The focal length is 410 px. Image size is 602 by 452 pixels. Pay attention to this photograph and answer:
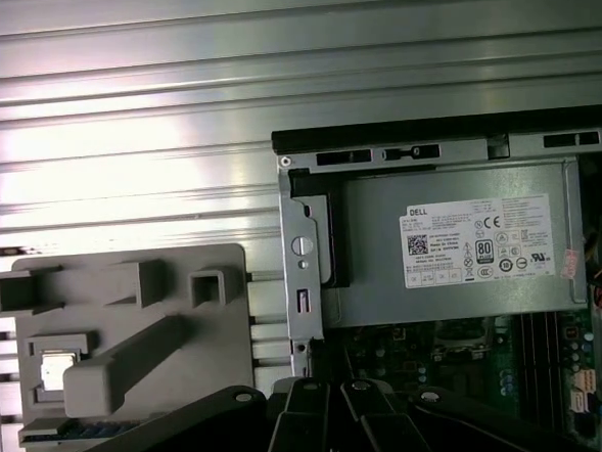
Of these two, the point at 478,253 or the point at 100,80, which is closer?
the point at 478,253

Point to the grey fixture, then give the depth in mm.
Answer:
(129, 325), 372 mm

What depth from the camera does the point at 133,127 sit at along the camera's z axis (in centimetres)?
37.8

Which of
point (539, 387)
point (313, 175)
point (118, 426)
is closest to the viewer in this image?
point (313, 175)

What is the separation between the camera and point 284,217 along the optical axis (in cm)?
19.6

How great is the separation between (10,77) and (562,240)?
471mm

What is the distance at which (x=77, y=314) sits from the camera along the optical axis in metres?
0.375

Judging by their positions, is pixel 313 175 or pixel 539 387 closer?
pixel 313 175

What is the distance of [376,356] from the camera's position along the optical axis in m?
0.348

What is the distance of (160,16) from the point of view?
375 mm

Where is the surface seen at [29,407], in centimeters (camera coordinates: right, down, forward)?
(-25.4, 17.0, 37.9)

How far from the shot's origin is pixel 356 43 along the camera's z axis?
1.190 feet

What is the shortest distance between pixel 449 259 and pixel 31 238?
1.237ft

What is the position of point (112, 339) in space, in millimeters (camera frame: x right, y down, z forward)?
(-173, 104, 372)

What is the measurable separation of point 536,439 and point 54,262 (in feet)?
1.335

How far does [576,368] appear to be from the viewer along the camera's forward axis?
0.330 metres

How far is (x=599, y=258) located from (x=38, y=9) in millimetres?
557

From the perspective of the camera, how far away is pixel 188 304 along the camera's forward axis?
1.214 feet

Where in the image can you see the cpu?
(55, 369)
